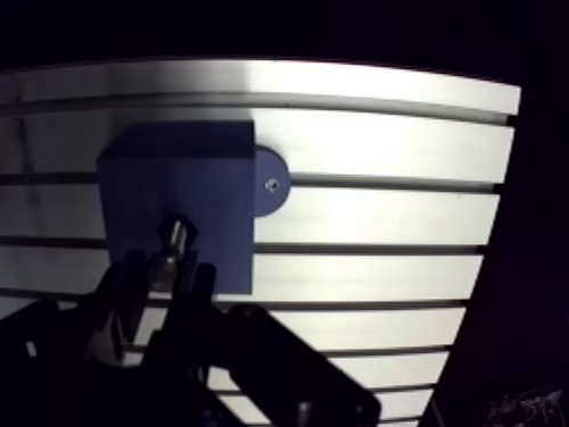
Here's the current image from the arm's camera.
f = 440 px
Prompt: At what distance from the camera does pixel column 487, row 335 appear, in inches? Number only.
Response: 66.0

Prompt: Camera-wise, pixel column 116, row 241 or pixel column 23, row 119, which is closer?
Response: pixel column 116, row 241

Prompt: Give me the depth of pixel column 274, row 192. Answer in inches. Number only.
Response: 10.3

Prompt: What is the direct line distance between pixel column 167, row 257 and pixel column 116, row 241, in inches? Number only.
Response: 1.9

